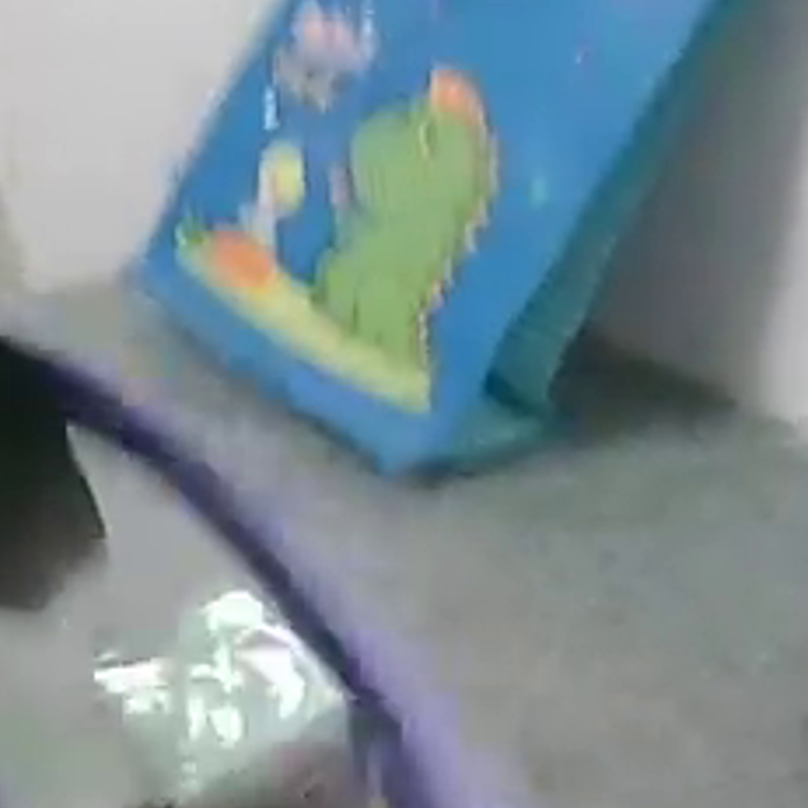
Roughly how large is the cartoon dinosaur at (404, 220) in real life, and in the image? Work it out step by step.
Physical size: about 9.8 cm
Opposite edges: (363, 345), (454, 73)
Size in the image = sqrt((454 - 363)^2 + (345 - 73)^2) = 287 px
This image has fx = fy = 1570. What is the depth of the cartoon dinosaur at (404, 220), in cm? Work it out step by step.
Depth = focal length * physical size / size in the image = 1570 * 9.8 / 287 = 53.6 cm
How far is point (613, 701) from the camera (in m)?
0.419
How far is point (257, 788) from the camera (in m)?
0.127
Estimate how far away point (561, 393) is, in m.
0.585
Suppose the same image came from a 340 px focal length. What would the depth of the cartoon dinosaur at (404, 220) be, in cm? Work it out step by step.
Depth = focal length * physical size / size in the image = 340 * 9.8 / 287 = 11.6 cm
